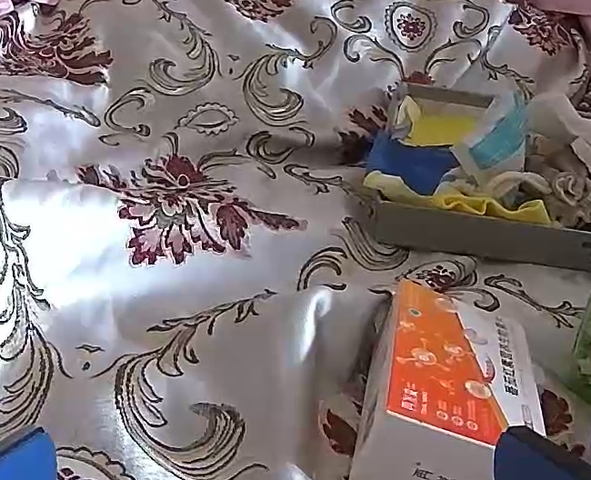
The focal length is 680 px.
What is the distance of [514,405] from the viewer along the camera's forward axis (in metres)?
0.294

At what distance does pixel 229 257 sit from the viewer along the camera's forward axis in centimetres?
41.9

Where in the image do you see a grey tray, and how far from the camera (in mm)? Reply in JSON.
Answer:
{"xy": [505, 245], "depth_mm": 484}

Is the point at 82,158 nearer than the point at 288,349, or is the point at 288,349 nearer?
the point at 288,349

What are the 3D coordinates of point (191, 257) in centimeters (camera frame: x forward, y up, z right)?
(40.3, -1.0, -6.2)

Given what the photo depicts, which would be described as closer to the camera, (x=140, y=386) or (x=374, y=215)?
(x=140, y=386)

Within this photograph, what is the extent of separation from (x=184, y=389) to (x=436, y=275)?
0.681 feet

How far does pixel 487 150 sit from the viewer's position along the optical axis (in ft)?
1.612

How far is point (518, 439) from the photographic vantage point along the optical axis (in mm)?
127

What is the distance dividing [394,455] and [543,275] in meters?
0.259

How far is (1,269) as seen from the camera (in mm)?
315

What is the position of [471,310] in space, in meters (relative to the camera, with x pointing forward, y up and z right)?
(0.370, -0.039, 0.098)

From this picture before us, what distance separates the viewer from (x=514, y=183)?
0.475 m

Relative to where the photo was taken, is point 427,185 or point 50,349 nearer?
point 50,349

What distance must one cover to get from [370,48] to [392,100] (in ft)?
0.273

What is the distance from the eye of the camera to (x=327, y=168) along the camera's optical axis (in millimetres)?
629

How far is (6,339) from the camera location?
0.308m

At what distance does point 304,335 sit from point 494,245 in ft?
0.677
